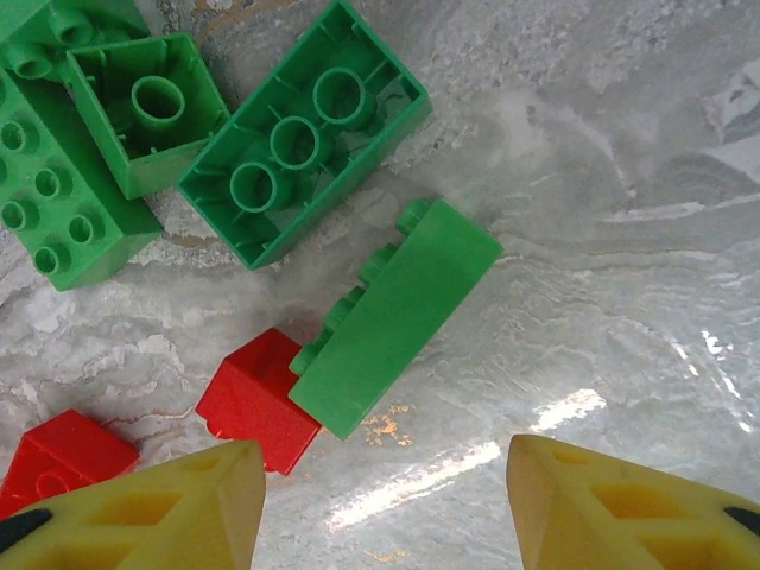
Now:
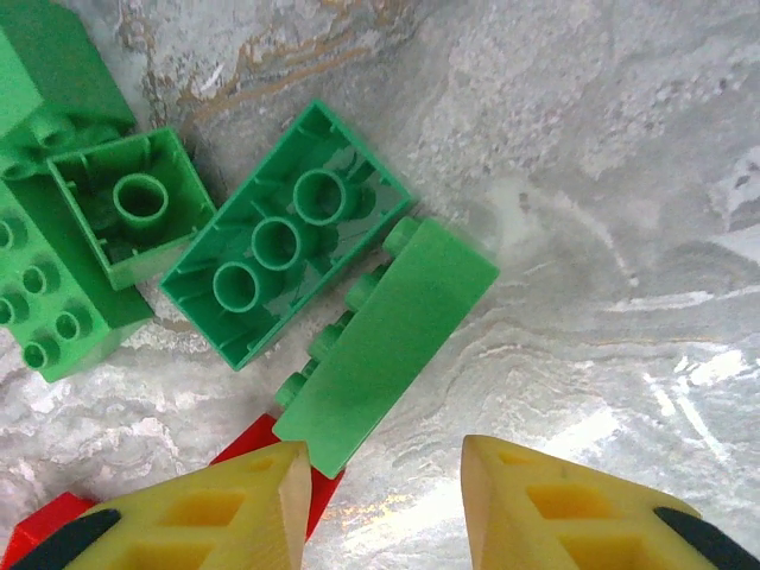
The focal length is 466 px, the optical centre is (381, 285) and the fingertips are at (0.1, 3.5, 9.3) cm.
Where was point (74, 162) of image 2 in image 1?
[93, 57]
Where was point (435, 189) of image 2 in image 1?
[446, 102]
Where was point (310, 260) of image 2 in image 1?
[324, 165]
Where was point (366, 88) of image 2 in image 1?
[381, 1]
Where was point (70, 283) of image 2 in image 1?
[83, 187]
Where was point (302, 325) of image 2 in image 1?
[311, 239]
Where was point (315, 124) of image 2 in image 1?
[336, 24]
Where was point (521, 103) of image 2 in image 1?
[532, 18]
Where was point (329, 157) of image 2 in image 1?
[347, 62]
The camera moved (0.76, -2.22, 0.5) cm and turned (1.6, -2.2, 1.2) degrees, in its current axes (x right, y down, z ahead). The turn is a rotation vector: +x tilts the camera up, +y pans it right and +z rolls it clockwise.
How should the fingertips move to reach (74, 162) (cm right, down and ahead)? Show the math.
In image 1: (93, 57)
Lens distortion: small
Corrected for the turn = (93, 57) rotated by (-1.6, 2.2, -1.2) degrees = (116, 83)
Disparity in y = 83 - 162 = -79 px
Pixels from centre = 83 - 285 = -202 px
Depth = (focal length * move down - pixels from centre * move ahead) / disparity = (466 * (-2.22) - (-202) * 0.5) / (-79) = (-1034.52 - (-101)) / (-79) = -933.52 / (-79) = 11.8 cm
Right of the camera ~ -7.9 cm
Down from the camera ~ -3.2 cm
From the fingertips = (right, down, depth) - fingertips = (-7.9, -3.2, 11.8) - (0.1, 3.5, 9.3) = (-8.0, -6.7, 2.5) cm
Between the fingers? no
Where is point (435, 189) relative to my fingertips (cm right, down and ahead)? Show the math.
In image 1: (446, 102)
Lens distortion: small
Corrected for the turn = (446, 102) rotated by (-1.6, 2.2, -1.2) degrees = (460, 114)
Disparity in y = 114 - 189 = -75 px
Pixels from centre = 114 - 285 = -171 px
Depth = (focal length * move down - pixels from centre * move ahead) / disparity = (466 * (-2.22) - (-171) * 0.5) / (-75) = (-1034.52 - (-85.5)) / (-75) = -949.02 / (-75) = 12.7 cm
Right of the camera = (x - centre x) * depth / focal length = (435 - 381) * 12.7 / 466 = 1.5 cm
Down from the camera = (y - centre y) * depth / focal length = (189 - 285) * 12.7 / 466 = -2.6 cm
From the fingertips = (right, down, depth) - fingertips = (1.5, -2.6, 12.7) - (0.1, 3.5, 9.3) = (1.4, -6.1, 3.4) cm
Between the fingers? no
